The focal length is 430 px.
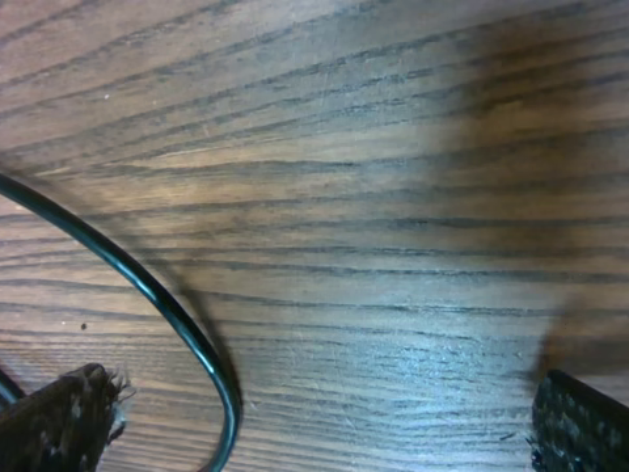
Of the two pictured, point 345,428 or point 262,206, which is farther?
point 345,428

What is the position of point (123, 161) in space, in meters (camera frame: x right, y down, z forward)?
(-0.048, -0.019, 0.108)

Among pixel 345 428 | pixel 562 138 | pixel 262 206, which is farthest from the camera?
pixel 345 428

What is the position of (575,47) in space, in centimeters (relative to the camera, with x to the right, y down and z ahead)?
(4.5, -3.3, 7.1)

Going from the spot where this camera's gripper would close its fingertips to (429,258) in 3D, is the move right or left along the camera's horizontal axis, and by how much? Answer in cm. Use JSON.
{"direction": "right", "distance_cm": 2.2}

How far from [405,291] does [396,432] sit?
46 millimetres

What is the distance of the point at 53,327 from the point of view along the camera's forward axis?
143 millimetres

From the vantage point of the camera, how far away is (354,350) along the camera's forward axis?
0.111 metres

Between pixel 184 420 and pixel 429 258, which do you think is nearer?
pixel 429 258

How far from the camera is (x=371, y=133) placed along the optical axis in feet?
0.287

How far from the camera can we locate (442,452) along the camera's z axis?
0.116 meters

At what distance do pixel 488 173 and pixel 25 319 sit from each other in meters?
0.151

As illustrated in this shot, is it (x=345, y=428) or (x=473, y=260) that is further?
(x=345, y=428)

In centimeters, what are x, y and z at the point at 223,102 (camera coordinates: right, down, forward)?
(-2.0, -2.9, 9.4)

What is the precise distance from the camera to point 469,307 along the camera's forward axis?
0.317ft

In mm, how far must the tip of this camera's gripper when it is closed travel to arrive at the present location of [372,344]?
19

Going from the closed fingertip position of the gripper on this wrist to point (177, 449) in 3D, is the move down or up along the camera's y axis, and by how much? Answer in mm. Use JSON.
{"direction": "down", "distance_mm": 40}

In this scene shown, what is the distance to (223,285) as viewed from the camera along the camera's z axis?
0.115 meters

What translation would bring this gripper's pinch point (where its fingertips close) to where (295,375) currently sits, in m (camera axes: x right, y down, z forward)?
(-0.009, 0.005, 0.026)

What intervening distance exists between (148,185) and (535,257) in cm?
9.3

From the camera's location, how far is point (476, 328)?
3.87 inches

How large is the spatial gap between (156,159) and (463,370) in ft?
0.301

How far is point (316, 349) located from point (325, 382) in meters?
0.011

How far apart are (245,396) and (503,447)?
0.074 meters

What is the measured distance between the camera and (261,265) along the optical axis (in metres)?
0.109

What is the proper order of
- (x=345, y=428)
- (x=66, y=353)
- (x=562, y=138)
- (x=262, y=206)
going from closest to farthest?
(x=562, y=138) < (x=262, y=206) < (x=345, y=428) < (x=66, y=353)

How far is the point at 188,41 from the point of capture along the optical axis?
0.091m
